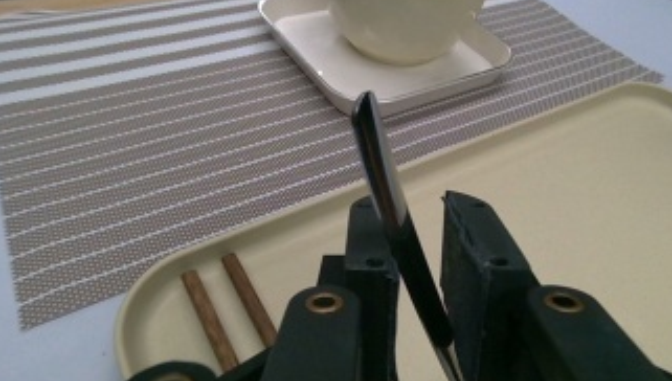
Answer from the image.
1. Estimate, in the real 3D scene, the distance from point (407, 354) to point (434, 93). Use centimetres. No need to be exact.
17 cm.
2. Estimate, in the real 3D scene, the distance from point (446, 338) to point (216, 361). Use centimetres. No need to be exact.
12 cm.
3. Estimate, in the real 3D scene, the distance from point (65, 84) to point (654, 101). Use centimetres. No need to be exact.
40 cm.
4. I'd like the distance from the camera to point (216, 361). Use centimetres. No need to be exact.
17 cm.
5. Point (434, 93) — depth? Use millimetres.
288 mm.
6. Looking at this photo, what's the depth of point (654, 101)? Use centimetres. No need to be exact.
32 cm.
